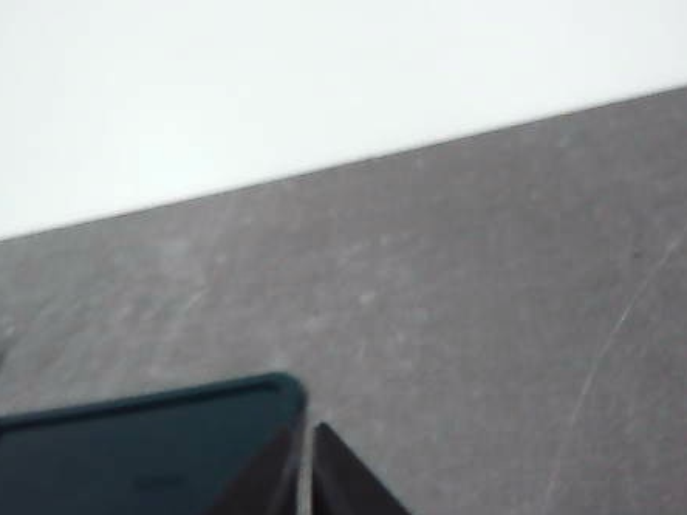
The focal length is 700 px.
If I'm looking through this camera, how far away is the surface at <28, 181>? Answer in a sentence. The camera is separated from the surface at <28, 181> by 78.1 centimeters.
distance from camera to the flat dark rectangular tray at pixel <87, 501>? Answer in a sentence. Seen from the camera, the flat dark rectangular tray at pixel <87, 501> lies at a depth of 39.8 centimeters.
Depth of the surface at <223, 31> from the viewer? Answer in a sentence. From the viewpoint of this photo, the surface at <223, 31> is 69.7 centimeters away.
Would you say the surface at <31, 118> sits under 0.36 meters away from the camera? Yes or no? No
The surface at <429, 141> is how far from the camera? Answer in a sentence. The camera sees the surface at <429, 141> at a depth of 74.6 centimeters.
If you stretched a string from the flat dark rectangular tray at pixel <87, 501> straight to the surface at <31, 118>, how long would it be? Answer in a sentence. The surface at <31, 118> lies at a distance from the flat dark rectangular tray at pixel <87, 501> of about 49.3 centimeters.
